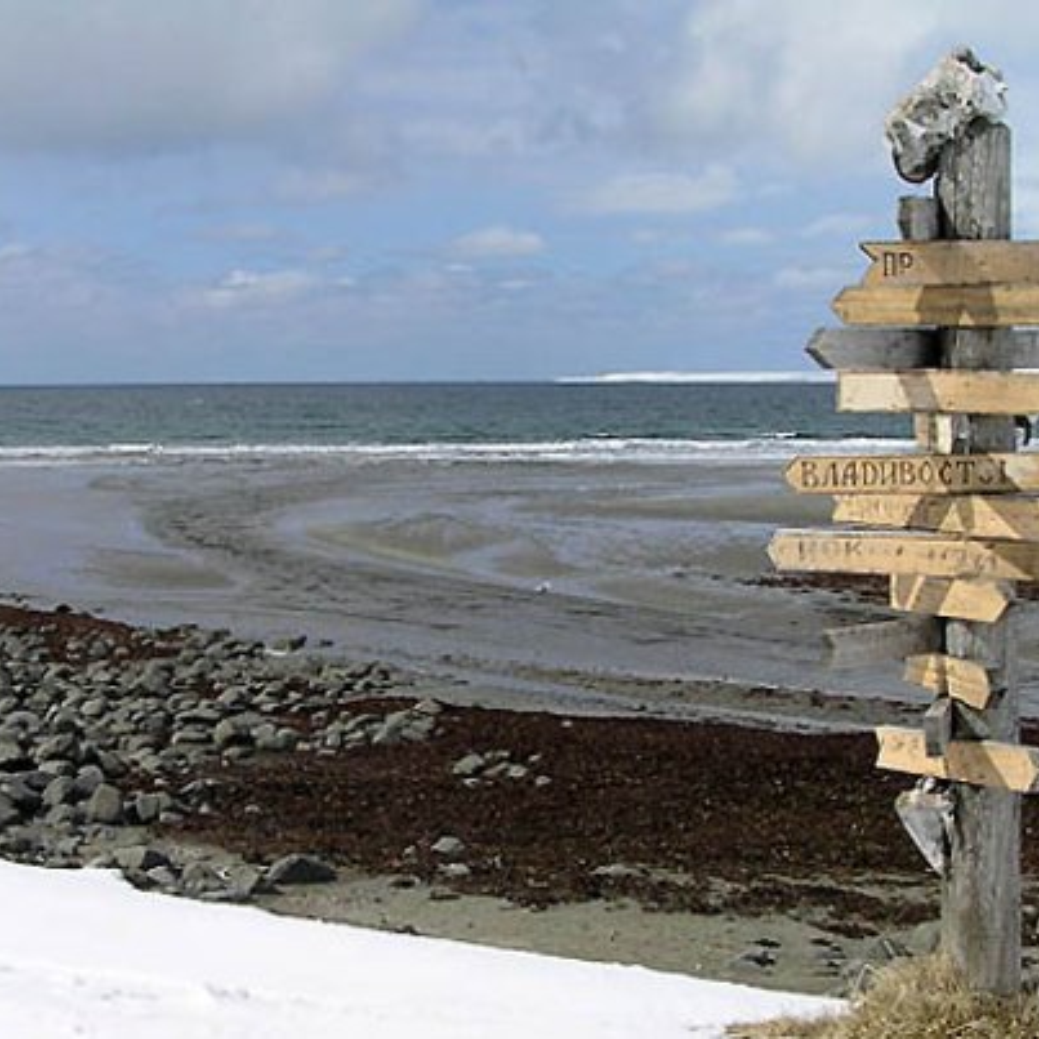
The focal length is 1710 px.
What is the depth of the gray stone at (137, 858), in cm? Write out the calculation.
Endpoints: (111, 863), (168, 854)
Physical span ≈ 33.7 cm
Span in the image = √((168 − 111)² + (863 − 854)²) = 58 px
Depth = focal length × physical span ÷ span in the image = 1710 × 33.7 ÷ 58 = 993.6 cm
